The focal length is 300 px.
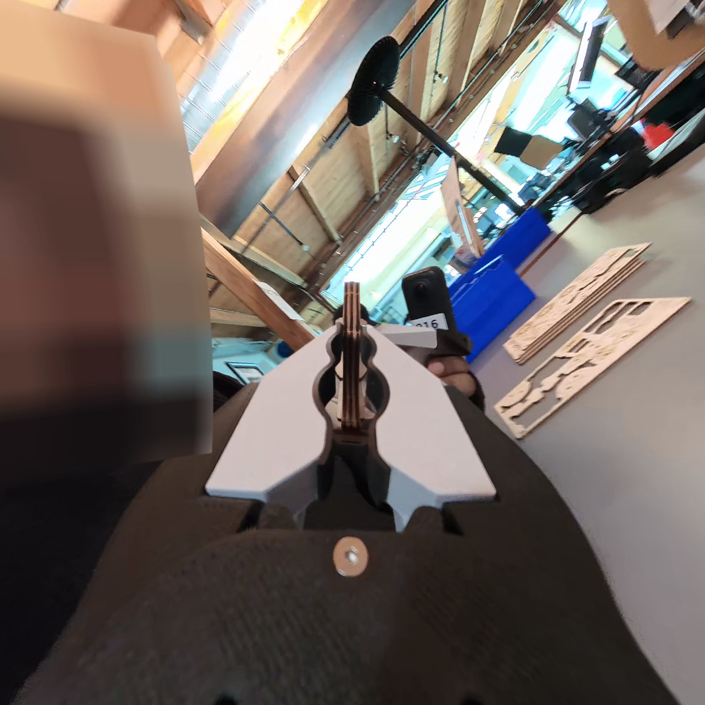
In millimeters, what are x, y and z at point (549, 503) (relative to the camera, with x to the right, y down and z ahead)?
(41, 32, 62)

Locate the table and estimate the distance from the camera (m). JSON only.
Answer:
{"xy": [629, 496], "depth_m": 0.155}

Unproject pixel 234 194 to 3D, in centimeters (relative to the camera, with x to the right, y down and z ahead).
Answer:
(-96.4, -128.7, 240.8)

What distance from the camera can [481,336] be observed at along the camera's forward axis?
1.897 ft

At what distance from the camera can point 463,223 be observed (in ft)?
4.259

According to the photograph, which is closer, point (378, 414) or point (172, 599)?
point (172, 599)

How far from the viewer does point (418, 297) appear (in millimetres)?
313

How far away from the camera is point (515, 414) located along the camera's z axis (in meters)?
0.303

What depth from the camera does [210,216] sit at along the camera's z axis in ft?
7.886

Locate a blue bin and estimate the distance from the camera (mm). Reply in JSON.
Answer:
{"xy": [492, 301], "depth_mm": 562}

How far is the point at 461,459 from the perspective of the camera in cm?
7.1

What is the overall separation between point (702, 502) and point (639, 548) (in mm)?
33

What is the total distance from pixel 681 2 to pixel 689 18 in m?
0.016

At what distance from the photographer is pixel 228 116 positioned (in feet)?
7.182

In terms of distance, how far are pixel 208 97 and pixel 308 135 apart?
0.876m

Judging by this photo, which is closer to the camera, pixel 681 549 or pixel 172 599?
pixel 172 599

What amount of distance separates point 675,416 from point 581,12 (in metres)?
8.197

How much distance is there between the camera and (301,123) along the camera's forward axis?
92.91 inches

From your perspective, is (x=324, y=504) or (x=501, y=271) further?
(x=501, y=271)
